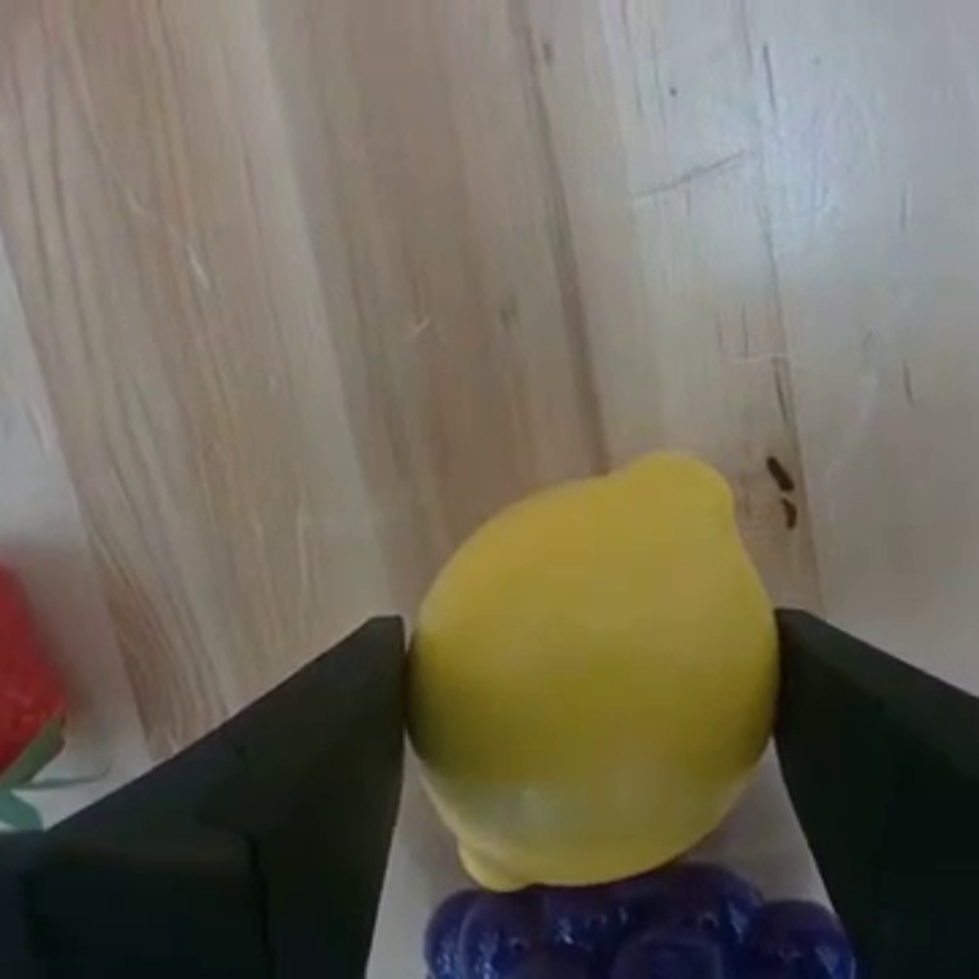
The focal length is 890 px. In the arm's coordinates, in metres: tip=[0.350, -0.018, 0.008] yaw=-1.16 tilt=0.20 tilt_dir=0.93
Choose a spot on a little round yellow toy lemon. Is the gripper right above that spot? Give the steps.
Little round yellow toy lemon: pixel (594, 654)
Where the gripper would land: (590, 645)
Offset right in the image ≈ 0.001 m
Offset up in the image ≈ 0.006 m
Image right, in the arm's axes = (cos(yaw), sin(yaw)) = (cos(-1.16), sin(-1.16)) = (0.399, -0.917)
Image up, in the arm's axes = (-sin(yaw), cos(yaw)) = (0.917, 0.399)
Move = offset right × image right + offset up × image up = 0.001 × (0.399, -0.917) + 0.006 × (0.917, 0.399) = (0.006, 0.001) m
New position = tip + move = (0.350, -0.018) + (0.006, 0.001) = (0.356, -0.017) m
Distance to move = √(0.006² + 0.001²) = 0.006 m
Lined up (within 0.02 m)? 0.006 < 0.02, so yes
